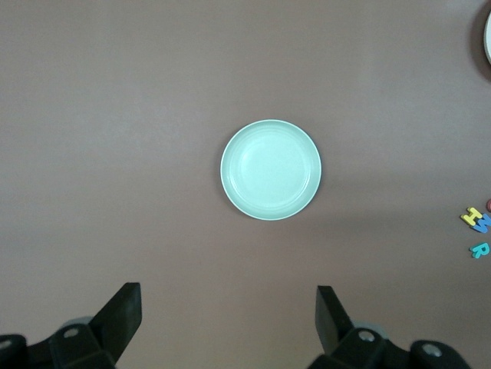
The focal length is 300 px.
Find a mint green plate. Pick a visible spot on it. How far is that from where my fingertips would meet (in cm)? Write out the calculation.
Where the fingertips would meet: pixel (229, 300), depth ~ 16.4 cm
Mint green plate: pixel (270, 169), depth ~ 61.0 cm
Ahead = object depth - fingertip depth = 61.0 - 16.4 = 44.6 cm
Right of the fingertips ~ 5.6 cm
Down from the fingertips ~ -10.0 cm
Distance = sqrt(ahead**2 + right**2 + down**2) = sqrt(44.6**2 + 5.6**2 + (-10.0)**2) = 46.0 cm
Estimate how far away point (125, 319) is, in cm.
13.1
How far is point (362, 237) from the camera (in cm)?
63.6
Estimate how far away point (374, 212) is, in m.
0.630
